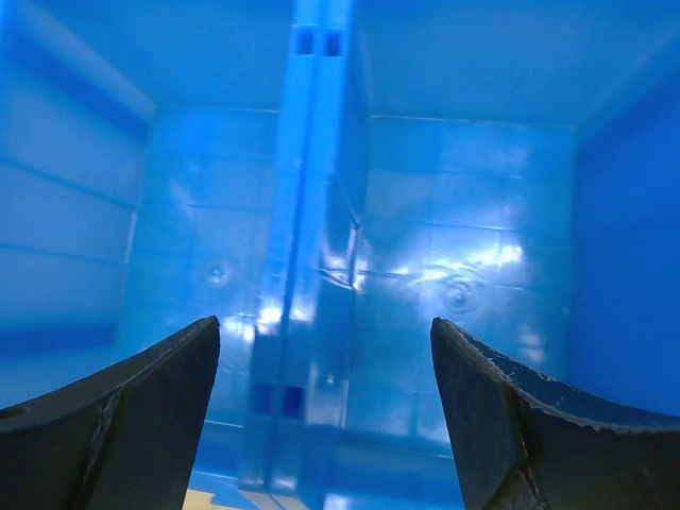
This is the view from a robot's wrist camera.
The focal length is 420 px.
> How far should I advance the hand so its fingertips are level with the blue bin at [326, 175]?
I'd say 4.1 centimetres.
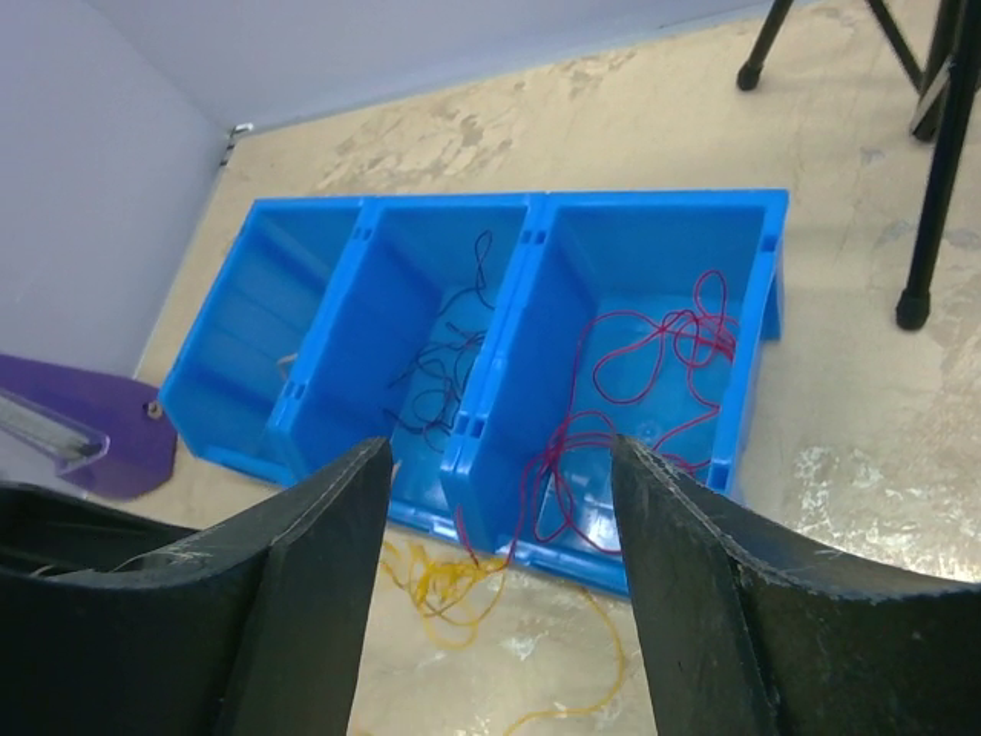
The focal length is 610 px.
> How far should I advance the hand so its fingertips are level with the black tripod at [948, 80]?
I'd say 22.0 centimetres.
